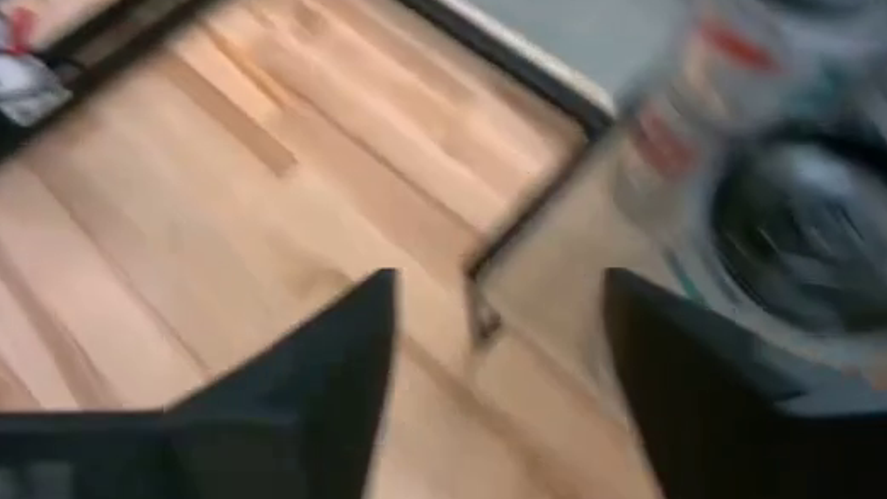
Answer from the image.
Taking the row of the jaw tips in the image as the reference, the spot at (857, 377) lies below it.
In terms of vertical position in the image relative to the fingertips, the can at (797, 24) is further up.
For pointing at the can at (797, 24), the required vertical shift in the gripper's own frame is up.
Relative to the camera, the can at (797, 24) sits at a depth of 5.9 inches.
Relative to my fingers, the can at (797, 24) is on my right.
